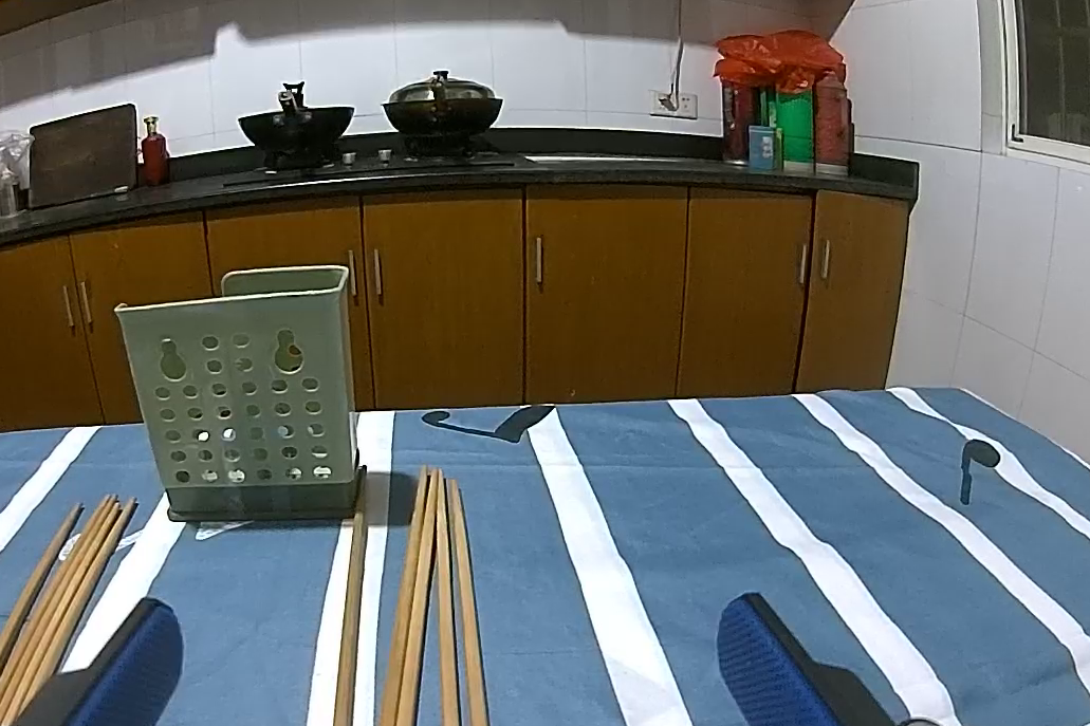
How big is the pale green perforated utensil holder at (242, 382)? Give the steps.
Physical size ≈ 15.5 cm
Opposite edges: (231, 271), (242, 517)
Size in the image = √((242 − 231)² + (517 − 271)²) = 246 px
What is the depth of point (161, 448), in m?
0.372
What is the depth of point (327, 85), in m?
1.786
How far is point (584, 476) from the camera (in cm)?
43.4
